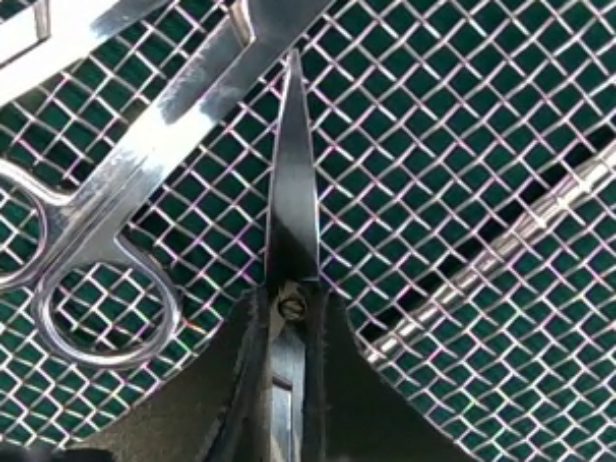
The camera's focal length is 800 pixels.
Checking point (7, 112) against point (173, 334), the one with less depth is point (7, 112).
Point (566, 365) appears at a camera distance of 16.4 centimetres.
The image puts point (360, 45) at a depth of 13.0 centimetres.
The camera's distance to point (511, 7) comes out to 12.8 centimetres.
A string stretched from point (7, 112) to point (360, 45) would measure 6.0 centimetres.
